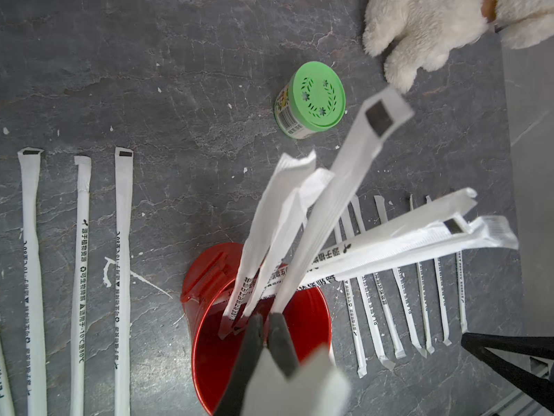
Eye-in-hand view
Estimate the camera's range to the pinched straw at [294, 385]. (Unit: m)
0.065 meters

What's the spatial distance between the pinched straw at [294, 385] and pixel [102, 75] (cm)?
26.9 centimeters

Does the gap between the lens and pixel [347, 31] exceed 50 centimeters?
no

